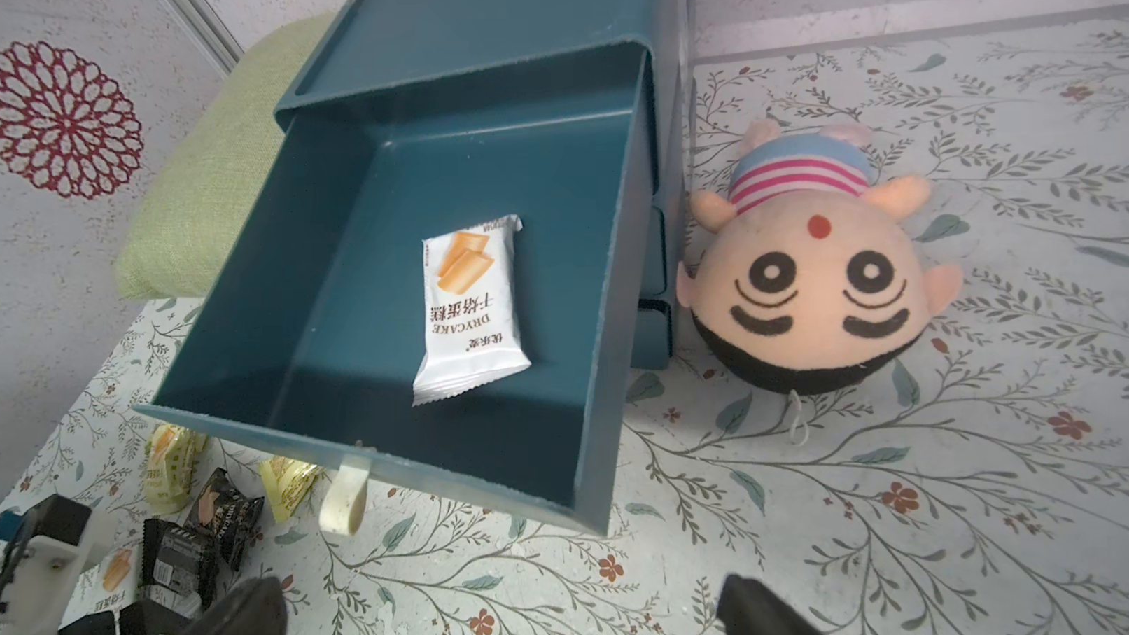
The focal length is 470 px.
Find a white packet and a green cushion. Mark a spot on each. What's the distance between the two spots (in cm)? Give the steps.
White packet: pixel (475, 353), depth ≈ 20.0 cm
Green cushion: pixel (209, 181), depth ≈ 43.9 cm
Gap across the image ≈ 29.8 cm
Depth gap = 43.9 - 20.0 = 23.9 cm
Straight-line distance = sqrt(gap across the image^2 + depth gap^2) = sqrt(29.8^2 + 23.9^2) = 38.2 cm
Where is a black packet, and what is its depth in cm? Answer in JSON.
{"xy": [228, 514], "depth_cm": 39.2}
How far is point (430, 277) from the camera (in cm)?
22.7
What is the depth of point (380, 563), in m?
0.345
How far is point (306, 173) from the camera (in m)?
0.256
